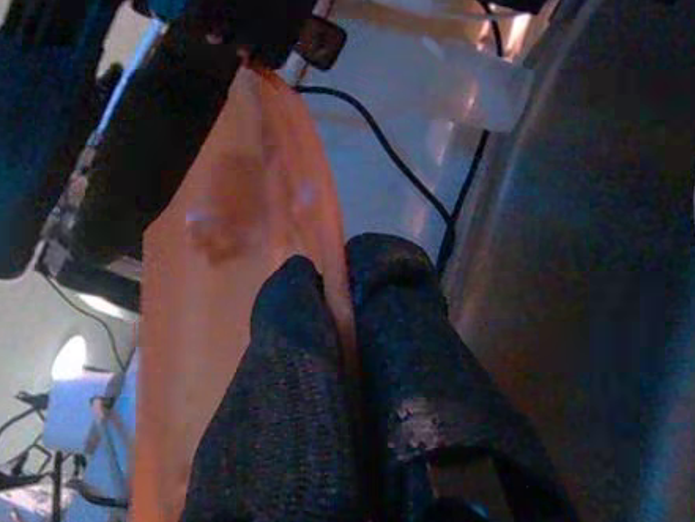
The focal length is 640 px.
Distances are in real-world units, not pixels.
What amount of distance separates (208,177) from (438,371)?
113 mm

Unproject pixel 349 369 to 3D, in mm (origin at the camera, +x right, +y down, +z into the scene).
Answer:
(0, 12, 73)

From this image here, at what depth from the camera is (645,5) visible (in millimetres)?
392

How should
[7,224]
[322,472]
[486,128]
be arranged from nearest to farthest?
[322,472], [7,224], [486,128]

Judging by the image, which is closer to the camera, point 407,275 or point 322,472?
point 322,472

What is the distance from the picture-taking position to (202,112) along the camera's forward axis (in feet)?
0.522

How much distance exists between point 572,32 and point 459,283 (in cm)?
19.5

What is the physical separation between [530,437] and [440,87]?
1.568 ft

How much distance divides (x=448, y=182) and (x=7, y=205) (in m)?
0.476

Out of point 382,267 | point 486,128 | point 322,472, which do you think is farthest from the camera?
point 486,128

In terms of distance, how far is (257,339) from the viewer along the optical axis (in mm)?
74

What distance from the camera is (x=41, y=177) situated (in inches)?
5.74

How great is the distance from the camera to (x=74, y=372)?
0.532 metres

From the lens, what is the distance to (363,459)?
0.214ft

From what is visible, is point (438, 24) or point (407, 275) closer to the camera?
point (407, 275)

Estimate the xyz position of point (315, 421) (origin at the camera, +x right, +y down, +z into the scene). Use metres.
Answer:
(-0.003, 0.016, 0.062)

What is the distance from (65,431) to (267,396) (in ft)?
1.711

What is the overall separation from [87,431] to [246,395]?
0.515 meters

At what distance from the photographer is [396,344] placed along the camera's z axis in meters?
0.071

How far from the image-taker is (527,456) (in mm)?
62

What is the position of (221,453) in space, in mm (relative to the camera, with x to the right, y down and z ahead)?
(-12, 19, 62)

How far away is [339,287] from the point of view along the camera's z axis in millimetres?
85
